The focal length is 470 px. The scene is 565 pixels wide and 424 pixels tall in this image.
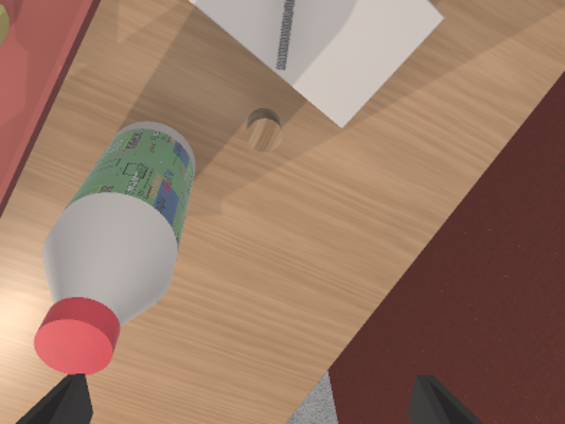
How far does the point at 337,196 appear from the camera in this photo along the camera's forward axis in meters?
0.36

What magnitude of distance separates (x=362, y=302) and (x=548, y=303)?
372 mm

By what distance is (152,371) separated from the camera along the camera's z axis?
0.44m

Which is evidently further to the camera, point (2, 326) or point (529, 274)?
point (529, 274)

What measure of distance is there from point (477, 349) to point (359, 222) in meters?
0.47

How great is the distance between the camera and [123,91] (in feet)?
1.01

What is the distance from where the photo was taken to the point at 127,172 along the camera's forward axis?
248 millimetres

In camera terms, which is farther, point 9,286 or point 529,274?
point 529,274

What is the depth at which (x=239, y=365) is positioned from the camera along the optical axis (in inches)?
17.29

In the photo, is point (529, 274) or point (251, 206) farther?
point (529, 274)

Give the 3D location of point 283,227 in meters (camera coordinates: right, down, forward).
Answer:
(0.000, 0.012, 0.369)

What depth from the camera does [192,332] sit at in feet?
1.36

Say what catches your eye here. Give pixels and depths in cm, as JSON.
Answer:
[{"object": "box", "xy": [330, 13], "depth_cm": 26.4}, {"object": "bolt", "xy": [287, 18], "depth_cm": 25.7}, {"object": "cylinder", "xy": [264, 130], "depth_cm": 30.6}, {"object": "bottle", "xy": [114, 245], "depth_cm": 20.4}]

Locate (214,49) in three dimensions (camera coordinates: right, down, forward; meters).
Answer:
(-0.044, -0.103, 0.301)

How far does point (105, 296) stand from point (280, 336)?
25.5cm

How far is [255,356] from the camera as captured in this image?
1.427 ft

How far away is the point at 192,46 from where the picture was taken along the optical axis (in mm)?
299

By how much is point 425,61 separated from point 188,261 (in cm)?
22.7
